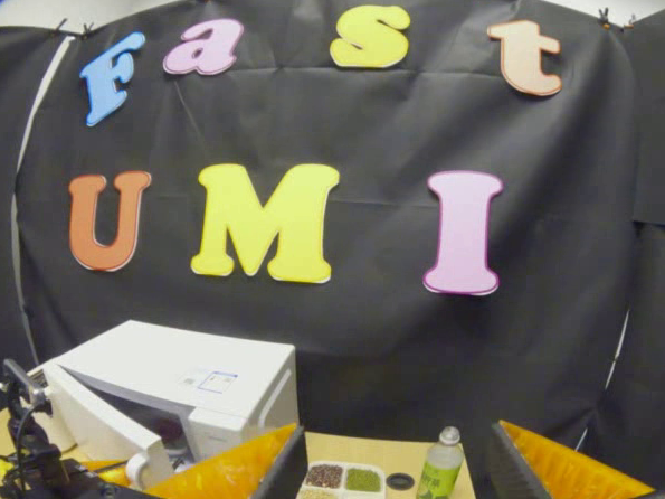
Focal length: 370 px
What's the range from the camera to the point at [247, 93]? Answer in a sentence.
Seen from the camera, the point at [247, 93] lies at a depth of 82.3 cm.
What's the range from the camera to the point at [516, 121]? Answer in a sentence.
Seen from the camera, the point at [516, 121] lies at a depth of 71.3 cm.
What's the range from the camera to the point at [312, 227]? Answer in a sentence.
Seen from the camera, the point at [312, 227] lies at a depth of 83.2 cm.
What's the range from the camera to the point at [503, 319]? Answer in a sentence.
Seen from the camera, the point at [503, 319] lies at a depth of 75.4 cm.
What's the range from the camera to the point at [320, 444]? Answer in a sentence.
Seen from the camera, the point at [320, 444] lies at a depth of 73.4 cm.
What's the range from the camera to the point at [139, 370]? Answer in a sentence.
Seen from the camera, the point at [139, 370] lies at a depth of 54.2 cm.
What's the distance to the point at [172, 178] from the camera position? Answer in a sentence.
The photo places the point at [172, 178] at a depth of 87.5 cm.
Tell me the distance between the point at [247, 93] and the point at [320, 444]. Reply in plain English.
Straight-line distance, the point at [247, 93] to the point at [320, 444]: 96.3 cm.
